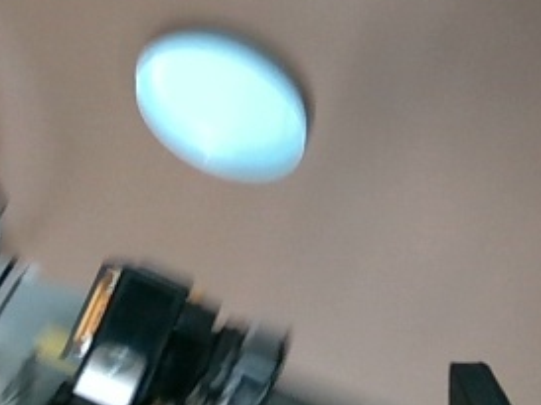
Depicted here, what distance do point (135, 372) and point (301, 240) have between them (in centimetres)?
57.7

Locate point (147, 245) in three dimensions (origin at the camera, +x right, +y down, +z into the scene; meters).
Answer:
(-0.173, 0.058, 1.091)

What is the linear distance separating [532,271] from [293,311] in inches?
14.50

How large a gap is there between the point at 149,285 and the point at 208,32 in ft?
1.230

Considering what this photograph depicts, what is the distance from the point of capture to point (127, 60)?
2.569ft

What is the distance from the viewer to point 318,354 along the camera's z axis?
117.9cm

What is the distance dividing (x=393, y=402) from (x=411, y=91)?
0.674m

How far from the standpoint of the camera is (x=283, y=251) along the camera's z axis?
980 millimetres

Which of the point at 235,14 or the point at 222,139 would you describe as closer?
the point at 235,14

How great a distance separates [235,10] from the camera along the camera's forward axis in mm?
676

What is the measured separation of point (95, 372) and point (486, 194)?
0.495 metres

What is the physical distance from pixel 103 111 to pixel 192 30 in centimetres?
20.5

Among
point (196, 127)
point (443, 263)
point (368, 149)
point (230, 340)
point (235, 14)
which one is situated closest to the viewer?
point (230, 340)

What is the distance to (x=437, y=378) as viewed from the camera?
1.105 m

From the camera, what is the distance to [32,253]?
124.9cm

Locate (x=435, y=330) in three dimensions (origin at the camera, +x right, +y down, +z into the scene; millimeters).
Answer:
(210, 161, 1002)

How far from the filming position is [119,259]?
45.44 inches

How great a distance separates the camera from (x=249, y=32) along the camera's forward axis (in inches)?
27.20

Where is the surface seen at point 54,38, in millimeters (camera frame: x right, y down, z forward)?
(-230, -174, 797)

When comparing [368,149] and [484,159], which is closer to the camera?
[484,159]

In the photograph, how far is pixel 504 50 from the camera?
610 millimetres

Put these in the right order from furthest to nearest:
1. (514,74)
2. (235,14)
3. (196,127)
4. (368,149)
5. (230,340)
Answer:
(196,127) > (368,149) > (235,14) > (514,74) > (230,340)

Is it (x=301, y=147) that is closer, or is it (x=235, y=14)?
(x=235, y=14)
